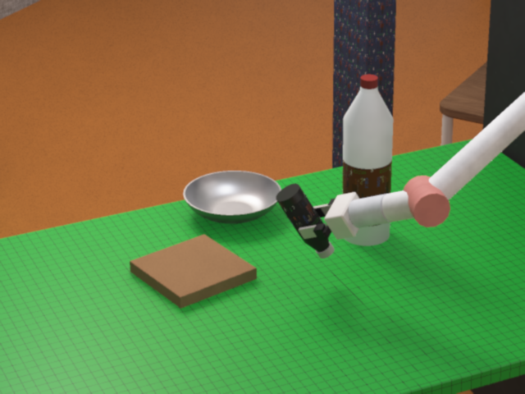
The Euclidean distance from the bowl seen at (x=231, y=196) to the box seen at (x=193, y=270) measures 1.0 ft.
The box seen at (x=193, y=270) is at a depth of 8.3 ft.
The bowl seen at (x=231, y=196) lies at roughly 9.2 ft from the camera.
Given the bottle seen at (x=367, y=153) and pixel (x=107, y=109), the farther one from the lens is pixel (x=107, y=109).
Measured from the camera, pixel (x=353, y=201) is 7.9 ft away.
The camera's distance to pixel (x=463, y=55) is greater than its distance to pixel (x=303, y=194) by 9.1 ft.
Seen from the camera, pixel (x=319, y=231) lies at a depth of 8.0 ft.
